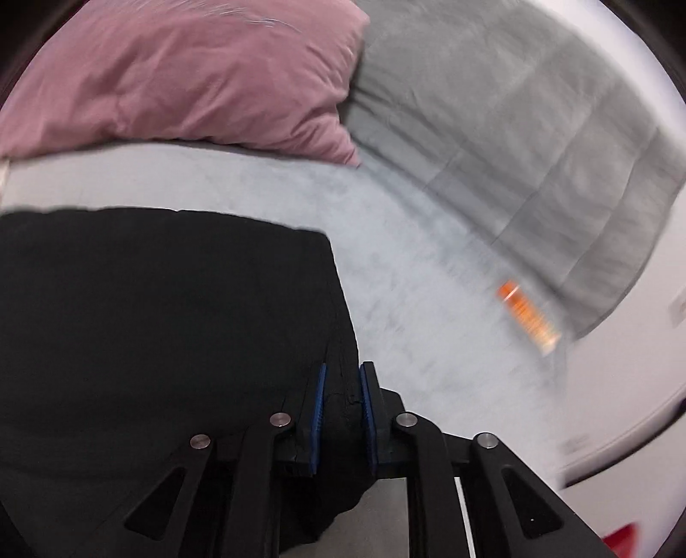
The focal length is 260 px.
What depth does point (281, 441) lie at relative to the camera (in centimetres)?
6.8

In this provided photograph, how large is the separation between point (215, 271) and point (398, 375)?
13.6 centimetres

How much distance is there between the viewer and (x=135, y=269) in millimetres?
124

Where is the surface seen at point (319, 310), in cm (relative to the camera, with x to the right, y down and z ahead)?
(-1.5, 0.7, 16.7)

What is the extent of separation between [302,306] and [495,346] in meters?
0.230

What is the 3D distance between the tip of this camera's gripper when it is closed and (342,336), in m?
0.031

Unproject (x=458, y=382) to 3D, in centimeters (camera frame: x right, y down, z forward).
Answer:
(9.5, 6.9, 19.5)

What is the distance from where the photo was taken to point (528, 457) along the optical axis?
17.5 cm

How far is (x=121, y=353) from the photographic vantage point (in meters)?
0.093

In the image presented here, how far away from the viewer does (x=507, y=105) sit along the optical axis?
29.3 cm

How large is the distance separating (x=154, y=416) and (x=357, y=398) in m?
0.097

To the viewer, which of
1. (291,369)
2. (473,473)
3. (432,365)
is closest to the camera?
(473,473)

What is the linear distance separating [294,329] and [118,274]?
119mm

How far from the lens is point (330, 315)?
16.7 cm

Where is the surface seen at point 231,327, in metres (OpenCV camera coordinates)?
(-0.061, 0.015, 0.133)

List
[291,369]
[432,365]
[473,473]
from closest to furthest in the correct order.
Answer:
[473,473], [291,369], [432,365]

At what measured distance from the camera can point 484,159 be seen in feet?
1.171

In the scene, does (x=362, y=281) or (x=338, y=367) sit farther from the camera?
(x=362, y=281)

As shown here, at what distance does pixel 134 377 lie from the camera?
8.9 cm

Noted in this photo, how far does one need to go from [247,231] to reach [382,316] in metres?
0.123

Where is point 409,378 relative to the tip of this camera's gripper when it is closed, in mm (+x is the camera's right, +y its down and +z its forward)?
(44, 18, 42)

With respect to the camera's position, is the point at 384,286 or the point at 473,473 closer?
the point at 473,473

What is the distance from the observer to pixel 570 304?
13.83 inches

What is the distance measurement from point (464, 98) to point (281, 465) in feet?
1.684

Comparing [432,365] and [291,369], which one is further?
[432,365]

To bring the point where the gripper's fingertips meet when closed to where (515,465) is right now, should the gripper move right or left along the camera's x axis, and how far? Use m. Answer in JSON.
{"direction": "right", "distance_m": 0.047}

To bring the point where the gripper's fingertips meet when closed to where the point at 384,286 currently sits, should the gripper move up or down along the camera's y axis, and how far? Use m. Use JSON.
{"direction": "up", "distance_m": 0.048}
